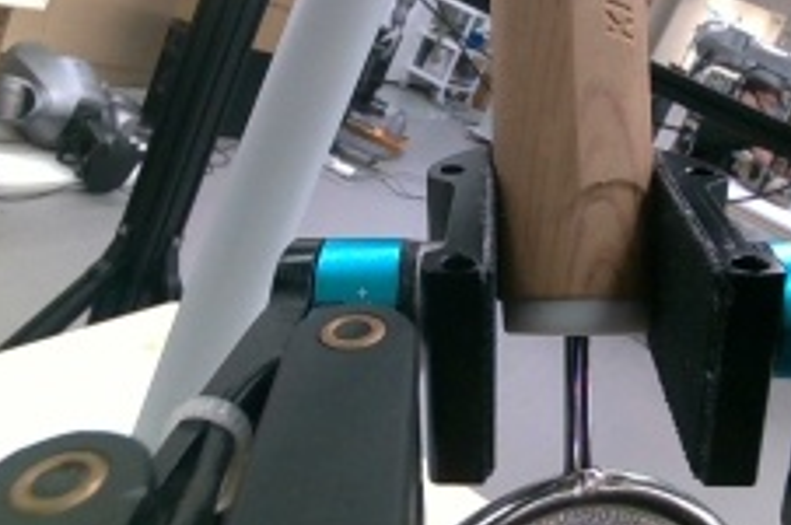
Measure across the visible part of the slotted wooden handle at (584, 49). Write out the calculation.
True size ≈ 2.2 cm
Edges: (495, 49), (645, 49)
Size in the image = 645 − 495 = 150 px
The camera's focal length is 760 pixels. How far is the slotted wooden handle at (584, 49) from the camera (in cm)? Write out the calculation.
Distance from the camera = focal length × true size ÷ size in the image = 760 × 2.2 ÷ 150 = 11.1 cm
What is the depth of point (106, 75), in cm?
300.7
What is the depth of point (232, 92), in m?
1.334
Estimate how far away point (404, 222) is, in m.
3.222
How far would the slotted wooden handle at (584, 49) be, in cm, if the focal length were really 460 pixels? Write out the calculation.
Distance from the camera = focal length × true size ÷ size in the image = 460 × 2.2 ÷ 150 = 6.7 cm
